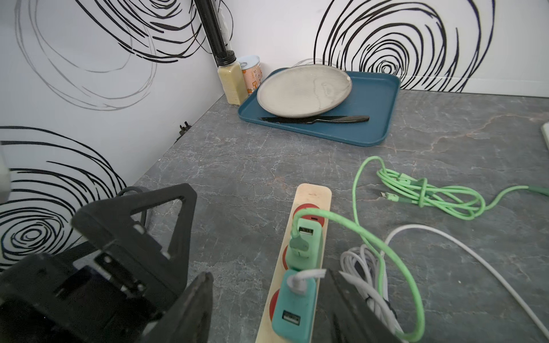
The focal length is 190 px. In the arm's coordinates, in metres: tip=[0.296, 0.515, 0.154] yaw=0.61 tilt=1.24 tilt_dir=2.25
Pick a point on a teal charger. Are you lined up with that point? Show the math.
Teal charger: pixel (293, 308)
Going straight down, the gripper lands at: (284, 306)
Offset right in the image ≈ 0.005 m
Offset up in the image ≈ -0.001 m
Image right, in the arm's axes = (cos(yaw), sin(yaw)) = (cos(0.61), sin(0.61)) = (0.820, 0.573)
Image up, in the arm's axes = (-sin(yaw), cos(yaw)) = (-0.573, 0.820)
Move = offset right × image right + offset up × image up = 0.005 × (0.820, 0.573) + (-0.001) × (-0.573, 0.820) = (0.005, 0.002) m
Target = tip + move = (0.296, 0.515) + (0.005, 0.002) = (0.301, 0.517) m
Length of the move = √(0.005² + 0.002²) = 0.005 m
Lined up (within 0.02 m)? 0.005 < 0.02, so yes
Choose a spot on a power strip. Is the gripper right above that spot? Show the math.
Power strip: pixel (312, 198)
Going straight down, the gripper lands at: (284, 306)
Offset right in the image ≈ 0.035 m
Offset up in the image ≈ 0.117 m
Image right, in the arm's axes = (cos(yaw), sin(yaw)) = (cos(0.61), sin(0.61)) = (0.820, 0.573)
Image up, in the arm's axes = (-sin(yaw), cos(yaw)) = (-0.573, 0.820)
Move = offset right × image right + offset up × image up = 0.035 × (0.820, 0.573) + 0.117 × (-0.573, 0.820) = (-0.038, 0.116) m
Target = tip + move = (0.296, 0.515) + (-0.038, 0.116) = (0.258, 0.631) m
Length of the move = √((-0.038)² + 0.116²) = 0.122 m
Lined up (within 0.02 m)? 0.122 ≥ 0.02, so no
